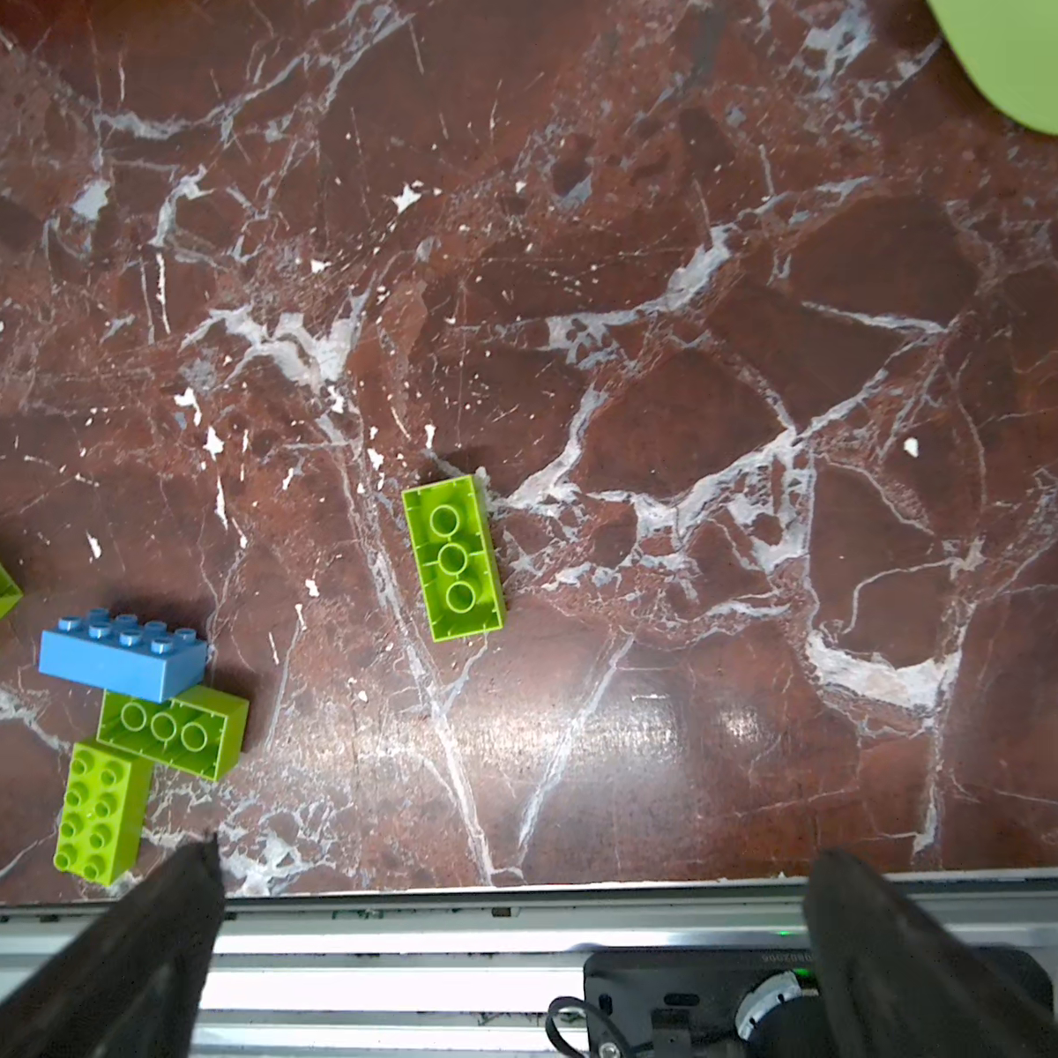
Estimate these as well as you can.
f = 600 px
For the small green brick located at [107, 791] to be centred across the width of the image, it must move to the right.
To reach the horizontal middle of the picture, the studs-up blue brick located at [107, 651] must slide right.
